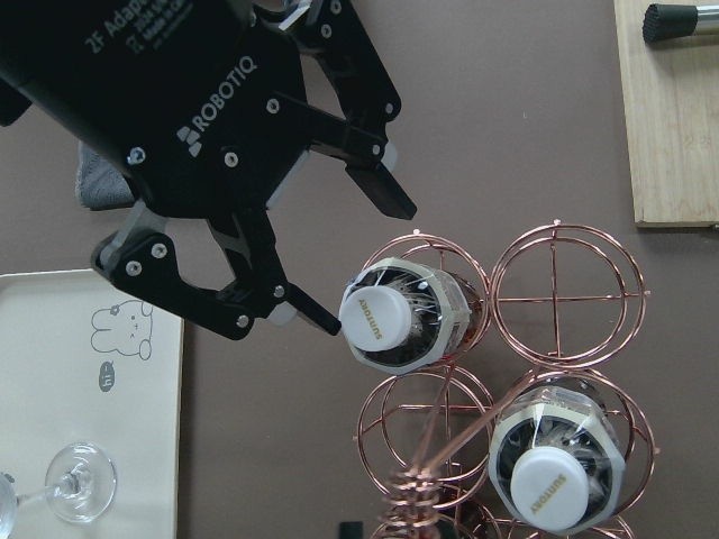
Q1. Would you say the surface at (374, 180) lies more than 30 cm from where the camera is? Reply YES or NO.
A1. NO

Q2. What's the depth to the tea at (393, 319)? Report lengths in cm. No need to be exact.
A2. about 27 cm

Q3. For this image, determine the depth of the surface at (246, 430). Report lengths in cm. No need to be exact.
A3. about 47 cm

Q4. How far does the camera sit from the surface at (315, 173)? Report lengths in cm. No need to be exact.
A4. about 51 cm

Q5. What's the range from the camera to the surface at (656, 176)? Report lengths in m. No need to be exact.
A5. about 0.45 m

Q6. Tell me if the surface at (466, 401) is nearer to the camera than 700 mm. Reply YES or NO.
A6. YES

